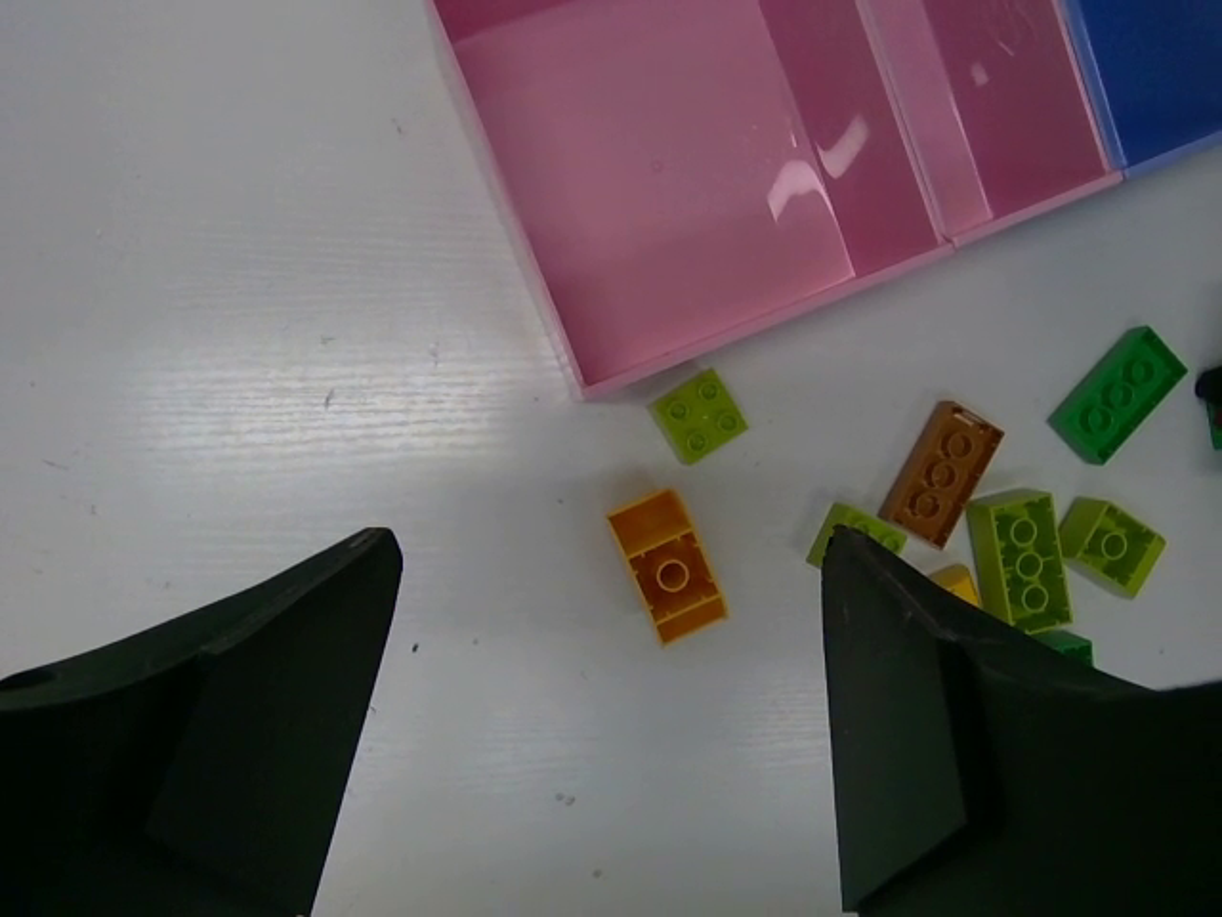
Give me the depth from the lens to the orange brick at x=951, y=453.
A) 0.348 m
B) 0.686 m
A)
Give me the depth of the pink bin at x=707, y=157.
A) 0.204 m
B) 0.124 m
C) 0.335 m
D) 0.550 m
C)
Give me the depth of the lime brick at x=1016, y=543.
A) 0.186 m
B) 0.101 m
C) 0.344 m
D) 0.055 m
C)
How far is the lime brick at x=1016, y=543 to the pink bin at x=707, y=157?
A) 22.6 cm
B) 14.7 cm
A)
